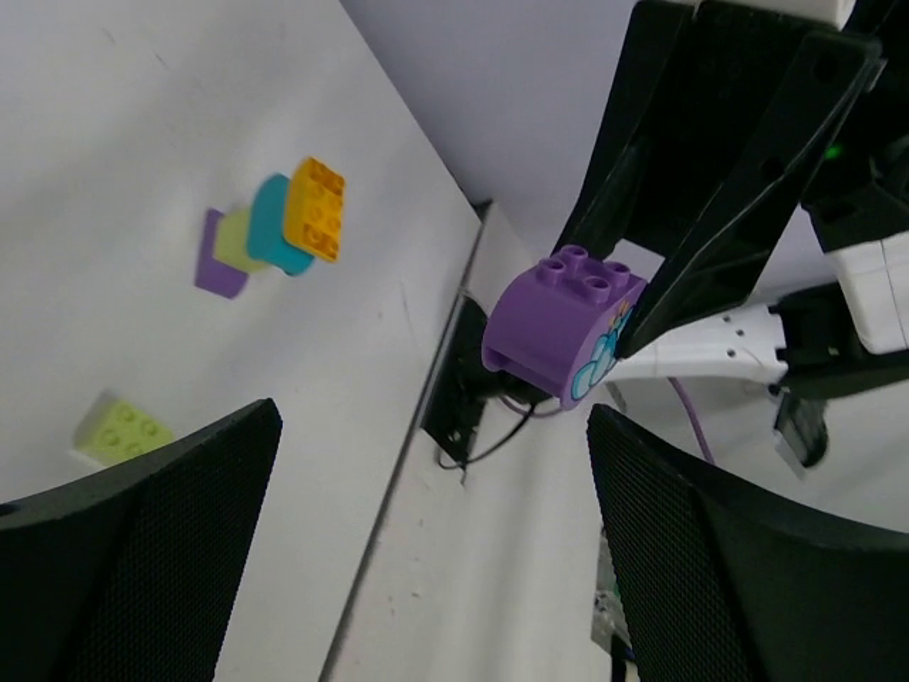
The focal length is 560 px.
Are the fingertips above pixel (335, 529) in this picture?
Yes.
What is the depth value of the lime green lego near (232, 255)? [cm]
Around 38.9 cm.
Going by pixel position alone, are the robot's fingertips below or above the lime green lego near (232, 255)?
Below.
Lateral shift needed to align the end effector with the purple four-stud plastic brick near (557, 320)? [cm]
Right 3.7 cm.
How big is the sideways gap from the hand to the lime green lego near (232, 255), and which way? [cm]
Left 15.2 cm.
